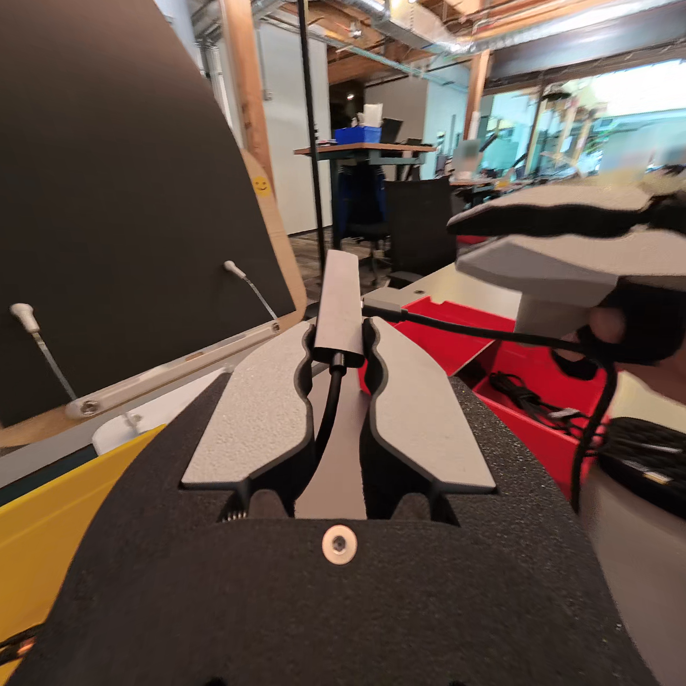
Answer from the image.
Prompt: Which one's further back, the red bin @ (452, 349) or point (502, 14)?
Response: point (502, 14)

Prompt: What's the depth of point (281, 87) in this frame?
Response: 4480 mm

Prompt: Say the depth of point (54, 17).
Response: 269 mm

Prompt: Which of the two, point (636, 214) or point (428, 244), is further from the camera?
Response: point (428, 244)

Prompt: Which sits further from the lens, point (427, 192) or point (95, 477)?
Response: point (427, 192)

